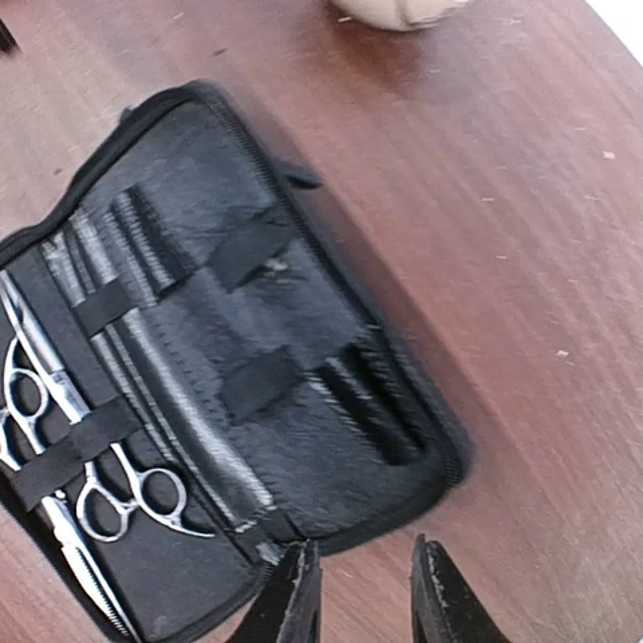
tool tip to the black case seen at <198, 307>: 137 millimeters
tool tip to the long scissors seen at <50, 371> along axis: 94 millimeters
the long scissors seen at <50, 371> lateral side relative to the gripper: left
